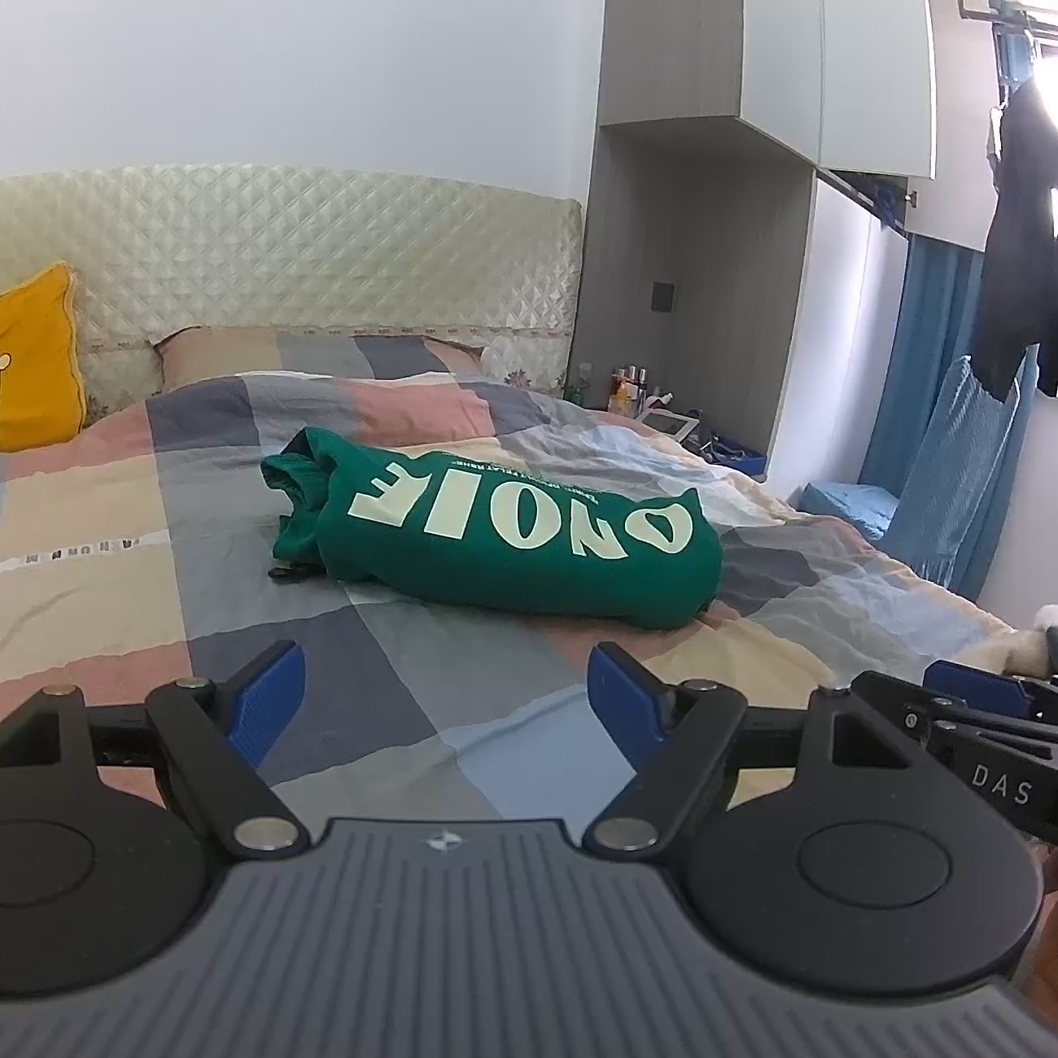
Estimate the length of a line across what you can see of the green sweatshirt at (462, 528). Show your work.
Actual size: about 44.6 cm
Edges: (291, 500), (719, 570)
Apparent size = sqrt((719 - 291)^2 + (570 - 500)^2) = 434 px
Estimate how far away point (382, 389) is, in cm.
104.6
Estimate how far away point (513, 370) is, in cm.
152.8
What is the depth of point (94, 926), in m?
0.040
